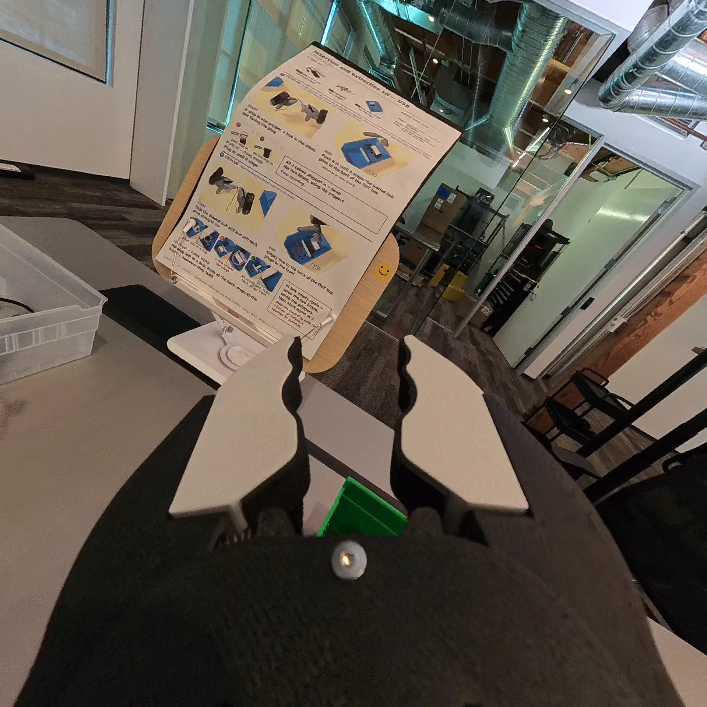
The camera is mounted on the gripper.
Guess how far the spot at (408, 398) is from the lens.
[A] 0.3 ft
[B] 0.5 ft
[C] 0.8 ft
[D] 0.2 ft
[A]
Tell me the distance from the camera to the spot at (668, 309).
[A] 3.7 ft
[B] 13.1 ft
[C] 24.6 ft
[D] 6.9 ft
[D]
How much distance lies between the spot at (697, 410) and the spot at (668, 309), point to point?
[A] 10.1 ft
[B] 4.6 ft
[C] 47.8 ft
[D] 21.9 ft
[A]
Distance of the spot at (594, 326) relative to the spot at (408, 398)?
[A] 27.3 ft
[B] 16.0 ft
[B]
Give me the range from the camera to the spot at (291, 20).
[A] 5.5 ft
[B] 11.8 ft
[B]
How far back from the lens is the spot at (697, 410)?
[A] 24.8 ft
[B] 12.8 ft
[B]
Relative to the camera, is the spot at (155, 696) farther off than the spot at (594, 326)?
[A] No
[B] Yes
[A]
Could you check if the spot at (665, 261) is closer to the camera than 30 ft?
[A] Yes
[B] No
[A]
